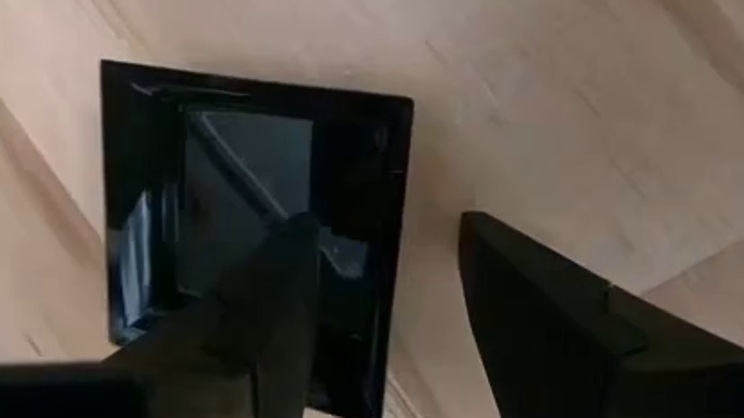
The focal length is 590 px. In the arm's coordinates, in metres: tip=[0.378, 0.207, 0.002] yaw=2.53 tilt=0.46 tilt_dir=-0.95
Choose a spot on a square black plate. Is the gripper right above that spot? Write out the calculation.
Square black plate: at (242, 215)
Going straight down, the gripper lands at: (399, 233)
Error right in the picture ≈ -0.029 m
Error up in the picture ≈ 0.002 m
Picture right, in the arm's axes = (cos(yaw), sin(yaw)) = (cos(2.53), sin(2.53)) = (-0.819, 0.574)
Picture up, in the arm's axes = (-sin(yaw), cos(yaw)) = (-0.574, -0.819)
Move = error right · picture right + error up · picture up = -0.029 · (-0.819, 0.574) + 0.002 · (-0.574, -0.819) = (0.023, -0.018) m
Target = tip + move = (0.378, 0.207) + (0.023, -0.018) = (0.401, 0.189) m
Distance to move = √(0.023² + (-0.018)²) = 0.029 m
Lined up (within 0.02 m)? 0.029 ≥ 0.02, so no
